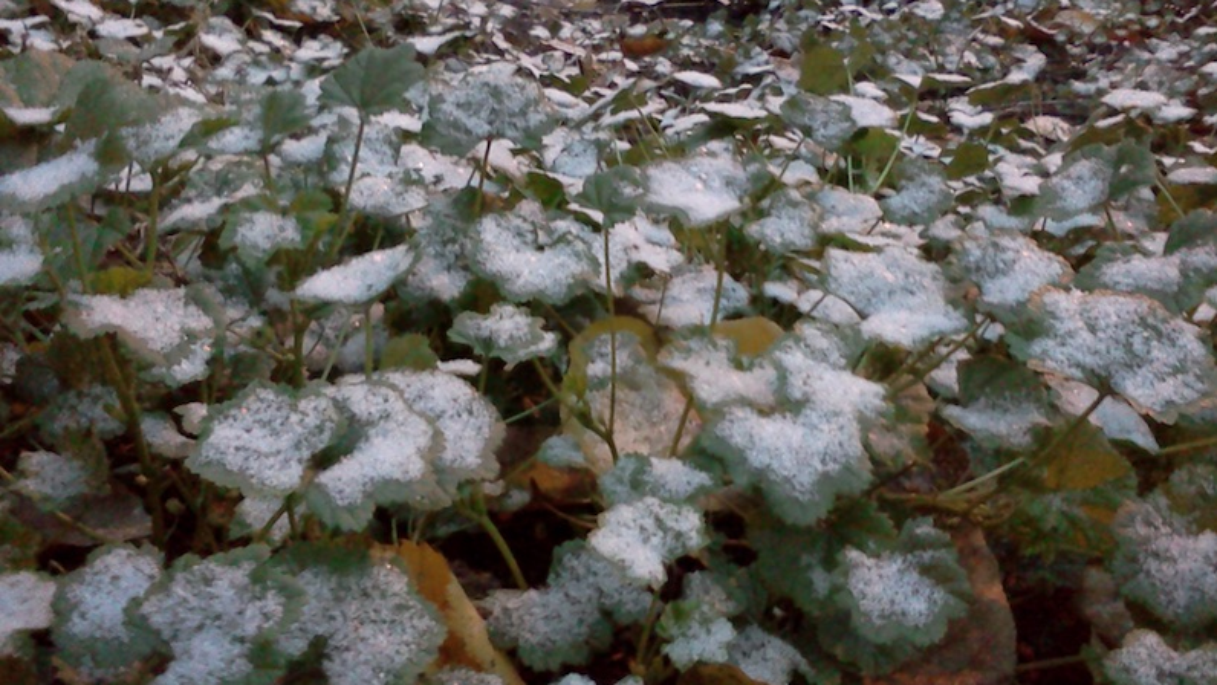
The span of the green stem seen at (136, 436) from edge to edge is 0.3cm.
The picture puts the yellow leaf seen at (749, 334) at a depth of 48.5cm.
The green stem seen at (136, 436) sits 40.5cm from the camera.
